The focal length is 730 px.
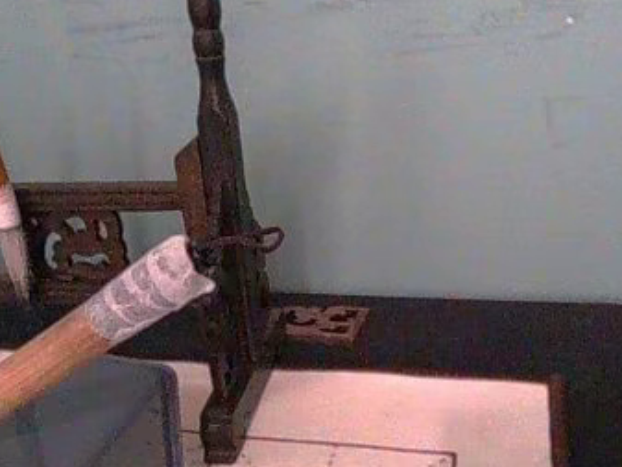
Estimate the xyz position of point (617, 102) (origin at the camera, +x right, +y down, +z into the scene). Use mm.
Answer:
(156, -67, 364)

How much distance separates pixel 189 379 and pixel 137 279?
0.696ft

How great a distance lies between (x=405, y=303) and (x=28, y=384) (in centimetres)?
26.4

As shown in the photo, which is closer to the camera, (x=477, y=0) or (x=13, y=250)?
(x=13, y=250)

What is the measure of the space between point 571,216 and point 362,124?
126mm

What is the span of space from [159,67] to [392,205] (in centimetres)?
15.3

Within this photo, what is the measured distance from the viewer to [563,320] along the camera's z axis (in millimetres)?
384

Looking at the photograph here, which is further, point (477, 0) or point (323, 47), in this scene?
point (323, 47)

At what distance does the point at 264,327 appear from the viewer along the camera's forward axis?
0.36m

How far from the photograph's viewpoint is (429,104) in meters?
0.39

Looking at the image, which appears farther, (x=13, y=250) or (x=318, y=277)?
(x=318, y=277)

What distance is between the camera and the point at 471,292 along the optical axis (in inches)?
16.76

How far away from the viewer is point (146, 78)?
42.9 centimetres

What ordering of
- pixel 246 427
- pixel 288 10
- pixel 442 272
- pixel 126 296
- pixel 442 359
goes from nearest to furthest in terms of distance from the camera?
pixel 126 296
pixel 246 427
pixel 442 359
pixel 288 10
pixel 442 272

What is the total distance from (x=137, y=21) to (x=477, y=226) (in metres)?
0.22

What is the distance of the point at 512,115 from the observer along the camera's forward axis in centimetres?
38.1

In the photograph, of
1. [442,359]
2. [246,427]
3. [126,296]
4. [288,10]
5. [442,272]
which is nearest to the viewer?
[126,296]

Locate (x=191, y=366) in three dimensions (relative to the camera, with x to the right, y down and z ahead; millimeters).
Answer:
(-62, 70, 383)

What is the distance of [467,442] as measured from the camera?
0.30m

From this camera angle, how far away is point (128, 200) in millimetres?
323

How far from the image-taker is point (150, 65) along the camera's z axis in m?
0.42

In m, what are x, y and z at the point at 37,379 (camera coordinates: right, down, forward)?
(-0.070, 0.038, 0.189)

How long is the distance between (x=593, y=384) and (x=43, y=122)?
34.9 centimetres
